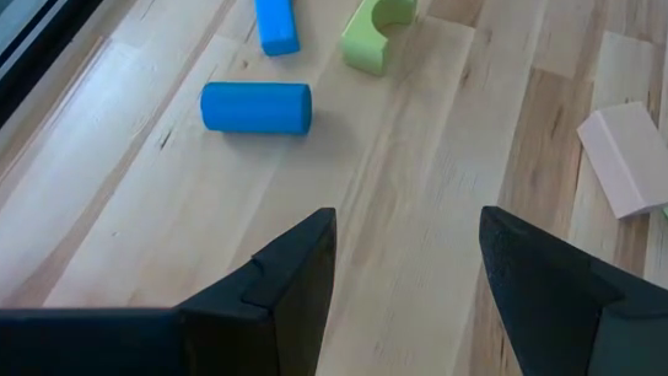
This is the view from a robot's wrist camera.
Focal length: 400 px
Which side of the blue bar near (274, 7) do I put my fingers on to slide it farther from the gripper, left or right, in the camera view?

right

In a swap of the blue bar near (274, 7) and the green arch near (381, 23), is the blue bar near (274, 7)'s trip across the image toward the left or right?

right

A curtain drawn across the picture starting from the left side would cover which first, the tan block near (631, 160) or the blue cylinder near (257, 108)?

the blue cylinder

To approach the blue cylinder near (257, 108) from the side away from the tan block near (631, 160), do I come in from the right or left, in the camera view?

left

